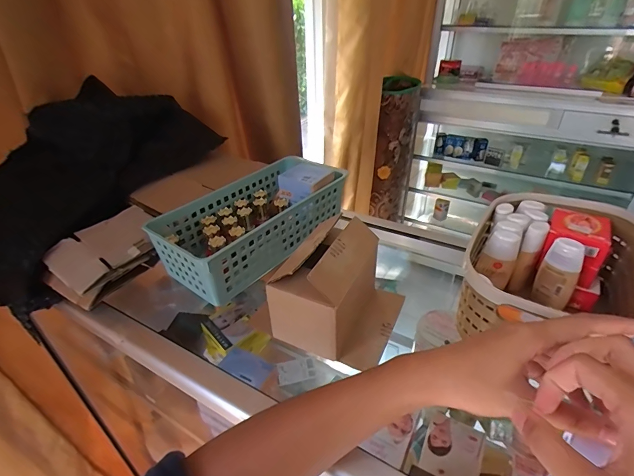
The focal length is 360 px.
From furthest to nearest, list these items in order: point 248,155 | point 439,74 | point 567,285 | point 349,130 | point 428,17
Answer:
point 439,74
point 428,17
point 349,130
point 248,155
point 567,285

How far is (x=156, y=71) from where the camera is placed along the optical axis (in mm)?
681

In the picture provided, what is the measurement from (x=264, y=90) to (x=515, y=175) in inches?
50.73

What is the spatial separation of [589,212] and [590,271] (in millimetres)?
74

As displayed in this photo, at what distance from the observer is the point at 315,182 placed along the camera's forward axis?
20.50 inches

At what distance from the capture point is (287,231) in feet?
1.65

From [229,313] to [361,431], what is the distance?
0.40 m

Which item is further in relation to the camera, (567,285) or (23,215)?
(23,215)

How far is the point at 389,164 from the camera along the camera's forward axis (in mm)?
1486

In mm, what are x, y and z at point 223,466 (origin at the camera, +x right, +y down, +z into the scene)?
(-75, 182, 283)

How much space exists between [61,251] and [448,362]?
488 mm

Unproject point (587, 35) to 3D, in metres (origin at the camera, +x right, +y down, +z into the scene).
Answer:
(1.093, -0.820, 1.437)

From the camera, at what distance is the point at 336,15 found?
38.70 inches

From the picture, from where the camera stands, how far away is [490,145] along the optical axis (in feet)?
5.22

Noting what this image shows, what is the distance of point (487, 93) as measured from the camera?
1.52 metres

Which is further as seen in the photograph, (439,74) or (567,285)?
(439,74)

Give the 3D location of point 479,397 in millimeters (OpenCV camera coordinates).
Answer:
(112, 110, 245)

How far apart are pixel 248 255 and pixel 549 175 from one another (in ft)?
5.15

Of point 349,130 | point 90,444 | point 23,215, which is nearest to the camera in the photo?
point 23,215

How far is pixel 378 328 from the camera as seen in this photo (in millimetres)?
412

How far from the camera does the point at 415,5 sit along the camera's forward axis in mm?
1349

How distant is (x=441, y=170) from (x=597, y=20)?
2.573 ft

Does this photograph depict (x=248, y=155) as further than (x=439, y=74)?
No
